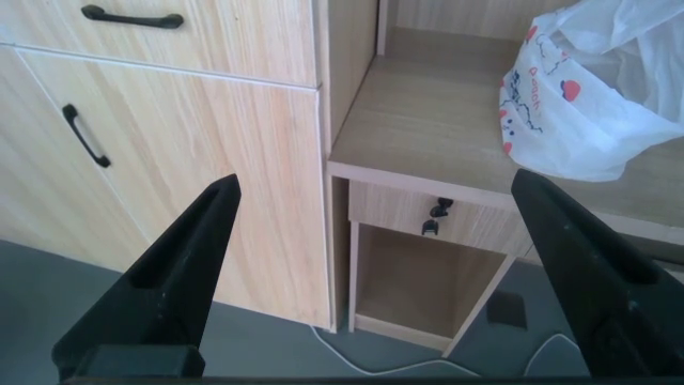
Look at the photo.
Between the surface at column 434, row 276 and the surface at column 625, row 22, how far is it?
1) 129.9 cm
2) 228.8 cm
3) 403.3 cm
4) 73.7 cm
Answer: 4
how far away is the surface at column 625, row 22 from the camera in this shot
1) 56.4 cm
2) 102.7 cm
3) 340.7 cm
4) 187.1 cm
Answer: 1
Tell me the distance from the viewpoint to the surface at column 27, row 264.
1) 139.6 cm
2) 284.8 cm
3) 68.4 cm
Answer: 1
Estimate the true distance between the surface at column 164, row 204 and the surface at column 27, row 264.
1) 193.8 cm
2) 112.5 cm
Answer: 2
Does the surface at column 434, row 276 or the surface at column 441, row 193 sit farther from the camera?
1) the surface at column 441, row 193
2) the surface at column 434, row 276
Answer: 2
